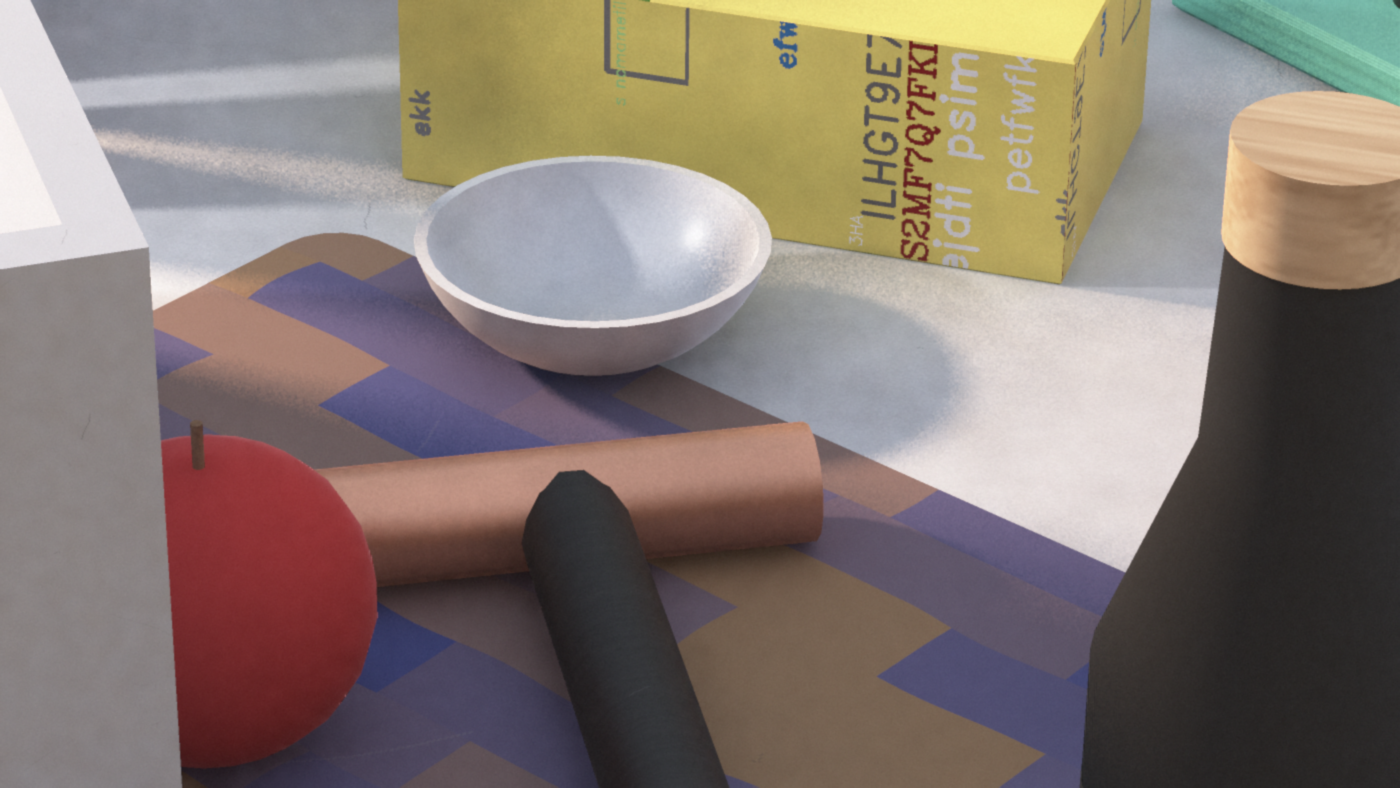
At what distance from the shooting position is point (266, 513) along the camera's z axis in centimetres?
85.0

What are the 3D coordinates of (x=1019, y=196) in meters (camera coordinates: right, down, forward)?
(0.079, -0.049, 1.050)

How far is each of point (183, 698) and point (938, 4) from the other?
0.307 m

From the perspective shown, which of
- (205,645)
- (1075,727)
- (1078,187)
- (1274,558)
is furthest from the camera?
(1078,187)

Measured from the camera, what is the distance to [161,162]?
1.110m

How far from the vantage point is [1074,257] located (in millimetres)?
1072

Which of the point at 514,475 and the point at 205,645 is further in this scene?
the point at 514,475

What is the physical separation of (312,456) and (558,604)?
0.110m

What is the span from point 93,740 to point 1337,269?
201 millimetres

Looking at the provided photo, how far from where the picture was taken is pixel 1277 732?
0.645m

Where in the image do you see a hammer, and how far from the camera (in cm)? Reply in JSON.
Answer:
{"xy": [599, 560], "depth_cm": 90.1}

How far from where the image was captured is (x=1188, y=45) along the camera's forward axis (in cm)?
117.7

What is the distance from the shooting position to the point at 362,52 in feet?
3.828

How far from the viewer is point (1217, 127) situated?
1134 millimetres

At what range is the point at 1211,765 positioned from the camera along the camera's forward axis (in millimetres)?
649

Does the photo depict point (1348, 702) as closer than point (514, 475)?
Yes

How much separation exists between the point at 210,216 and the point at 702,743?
29.0 cm

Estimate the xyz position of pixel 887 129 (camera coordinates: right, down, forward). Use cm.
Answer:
(4.6, -6.5, 105.2)
